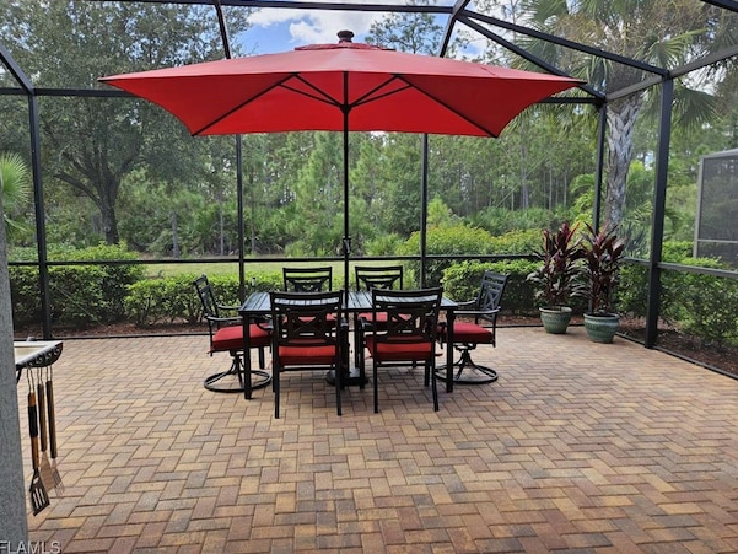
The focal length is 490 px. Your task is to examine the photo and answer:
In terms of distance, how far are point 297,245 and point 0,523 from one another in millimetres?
5985

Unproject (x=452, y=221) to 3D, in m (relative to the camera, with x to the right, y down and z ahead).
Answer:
(1.24, -0.83, 7.33)

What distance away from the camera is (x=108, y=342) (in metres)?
5.39

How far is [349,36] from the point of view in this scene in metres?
3.50

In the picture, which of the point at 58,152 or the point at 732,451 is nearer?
the point at 732,451

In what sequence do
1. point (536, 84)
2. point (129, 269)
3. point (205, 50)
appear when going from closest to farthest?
point (536, 84) < point (129, 269) < point (205, 50)

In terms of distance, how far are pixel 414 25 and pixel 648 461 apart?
23.3 feet

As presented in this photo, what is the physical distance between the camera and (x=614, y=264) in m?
5.47

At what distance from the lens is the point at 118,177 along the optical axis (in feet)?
22.2

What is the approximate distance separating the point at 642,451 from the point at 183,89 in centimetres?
350

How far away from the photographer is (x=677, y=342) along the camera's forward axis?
5.24 m

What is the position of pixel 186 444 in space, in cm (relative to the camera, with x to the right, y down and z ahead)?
(-110, 100, 294)

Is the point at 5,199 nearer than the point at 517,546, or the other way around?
the point at 517,546

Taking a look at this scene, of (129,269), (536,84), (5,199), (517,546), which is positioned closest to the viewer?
(517,546)

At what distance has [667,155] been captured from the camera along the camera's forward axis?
4885 mm

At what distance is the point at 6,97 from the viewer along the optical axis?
6.34 m

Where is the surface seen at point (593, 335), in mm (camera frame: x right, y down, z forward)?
(2481, 650, 5488)

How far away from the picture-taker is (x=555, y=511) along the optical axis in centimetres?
229

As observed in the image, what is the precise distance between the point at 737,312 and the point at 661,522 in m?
3.15

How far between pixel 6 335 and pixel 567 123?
6.64 meters

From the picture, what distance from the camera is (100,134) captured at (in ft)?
21.9

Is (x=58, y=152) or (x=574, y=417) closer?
(x=574, y=417)

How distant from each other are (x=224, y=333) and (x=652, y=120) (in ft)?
16.4
